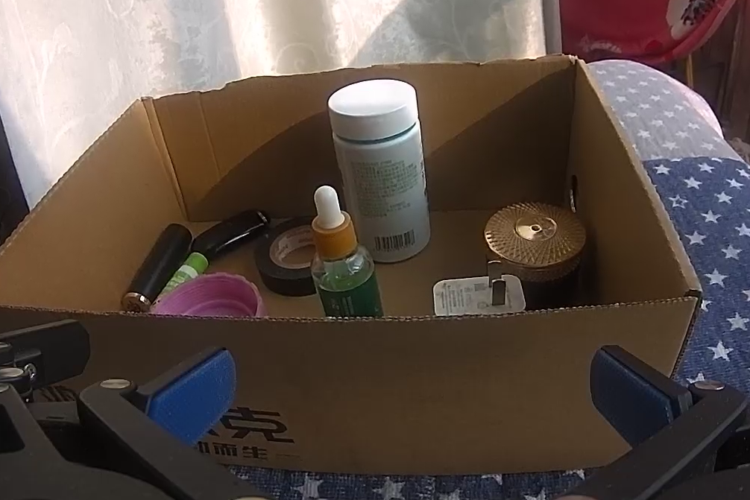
Input: Give the pixel coordinates of the open cardboard box. Format: JSON
Output: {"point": [419, 380]}
Input: Where in the image do you see a white charger plug, and how far from the camera (in inches)? Format: JSON
Output: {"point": [479, 296], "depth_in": 10.2}
Input: Point to the green dropper bottle. Format: JSON
Output: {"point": [342, 264]}
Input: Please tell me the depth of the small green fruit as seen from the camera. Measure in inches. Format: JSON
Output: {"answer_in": null}
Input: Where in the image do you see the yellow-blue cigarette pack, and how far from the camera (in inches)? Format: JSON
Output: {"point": null, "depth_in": null}
